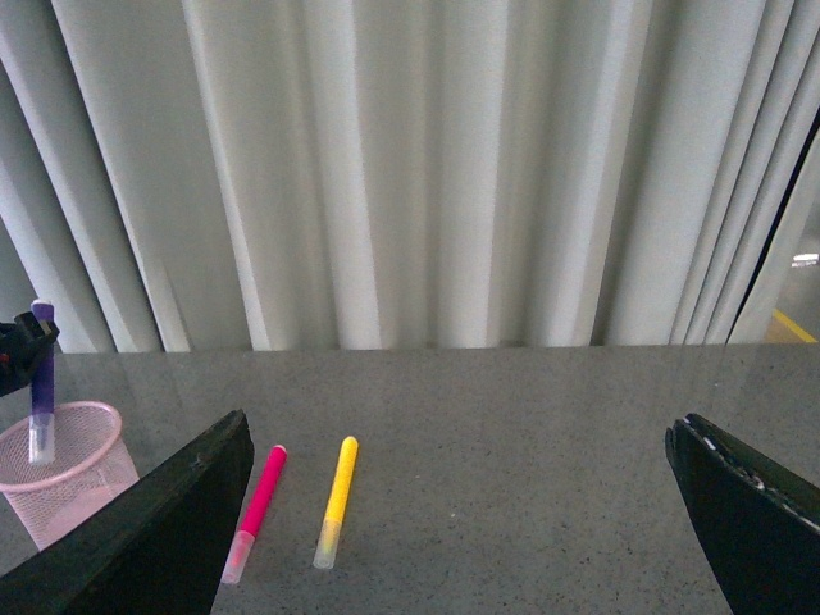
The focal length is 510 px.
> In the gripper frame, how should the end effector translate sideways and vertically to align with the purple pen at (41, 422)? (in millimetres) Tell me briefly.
Move 290mm left and 195mm down.
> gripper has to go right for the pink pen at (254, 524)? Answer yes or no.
no
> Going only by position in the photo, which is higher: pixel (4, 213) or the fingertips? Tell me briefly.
Pixel (4, 213) is higher in the photo.
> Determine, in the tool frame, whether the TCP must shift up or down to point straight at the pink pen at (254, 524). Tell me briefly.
Go down.
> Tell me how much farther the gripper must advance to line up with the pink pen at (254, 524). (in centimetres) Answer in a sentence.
The fingertips would draw even with the pink pen at (254, 524) after a forward move of 19cm.
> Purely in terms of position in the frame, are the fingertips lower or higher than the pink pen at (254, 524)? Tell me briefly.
The fingertips are higher in the frame.
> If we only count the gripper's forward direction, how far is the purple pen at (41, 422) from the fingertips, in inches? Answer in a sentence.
Only counting the approach direction, the purple pen at (41, 422) is forward of the fingertip plane by 8in.
